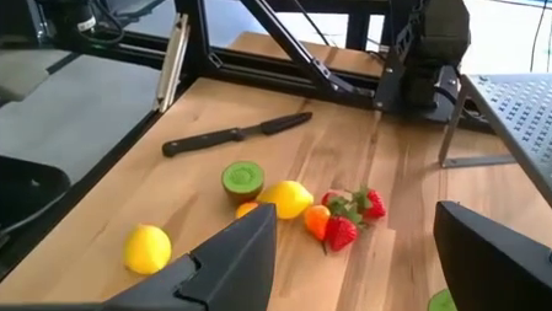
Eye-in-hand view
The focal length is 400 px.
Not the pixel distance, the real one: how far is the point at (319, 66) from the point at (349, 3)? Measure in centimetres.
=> 29.7cm.
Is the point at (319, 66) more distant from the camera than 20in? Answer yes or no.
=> Yes.
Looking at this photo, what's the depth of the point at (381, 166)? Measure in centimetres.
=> 51.5cm.
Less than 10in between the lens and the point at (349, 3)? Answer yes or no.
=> No.
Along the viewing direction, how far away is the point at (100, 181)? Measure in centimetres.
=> 50.9cm.
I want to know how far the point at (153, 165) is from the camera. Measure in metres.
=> 0.526m.
